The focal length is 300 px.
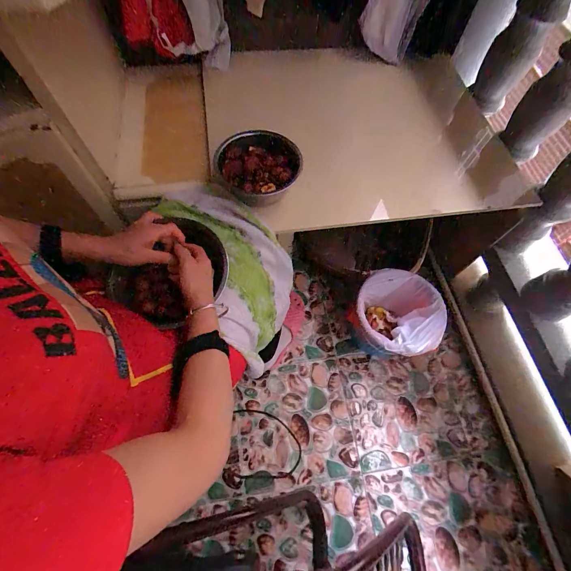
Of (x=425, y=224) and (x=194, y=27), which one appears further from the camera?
(x=425, y=224)

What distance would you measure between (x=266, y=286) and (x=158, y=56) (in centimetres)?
60.6

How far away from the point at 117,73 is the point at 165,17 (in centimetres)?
15.7

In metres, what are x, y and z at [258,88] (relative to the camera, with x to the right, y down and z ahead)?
(-0.077, -0.555, 0.856)

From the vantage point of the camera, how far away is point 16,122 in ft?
1.486

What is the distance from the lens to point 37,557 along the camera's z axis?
0.171 meters

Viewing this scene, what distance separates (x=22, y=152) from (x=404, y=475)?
104.3 centimetres

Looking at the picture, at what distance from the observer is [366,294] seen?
78.7cm

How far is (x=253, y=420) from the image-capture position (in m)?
0.818

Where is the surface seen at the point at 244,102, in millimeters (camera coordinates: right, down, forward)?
(-118, -525, 875)

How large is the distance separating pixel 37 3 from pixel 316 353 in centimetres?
85.6

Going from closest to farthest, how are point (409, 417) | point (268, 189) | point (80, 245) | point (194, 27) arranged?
point (80, 245) < point (268, 189) < point (194, 27) < point (409, 417)

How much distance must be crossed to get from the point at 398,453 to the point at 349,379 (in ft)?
0.708

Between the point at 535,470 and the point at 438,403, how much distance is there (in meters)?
0.281

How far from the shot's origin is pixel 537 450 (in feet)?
2.677

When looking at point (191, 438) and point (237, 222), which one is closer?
point (191, 438)

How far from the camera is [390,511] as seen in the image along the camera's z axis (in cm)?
73.9

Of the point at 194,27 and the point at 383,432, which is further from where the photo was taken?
the point at 383,432

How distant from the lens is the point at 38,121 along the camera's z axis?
1.527 ft

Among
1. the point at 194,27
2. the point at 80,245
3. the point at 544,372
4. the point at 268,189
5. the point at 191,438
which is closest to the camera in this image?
the point at 191,438

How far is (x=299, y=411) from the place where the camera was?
0.830 metres

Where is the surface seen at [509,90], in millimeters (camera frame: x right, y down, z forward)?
(617, -539, 840)

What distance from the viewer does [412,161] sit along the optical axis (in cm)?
123.3
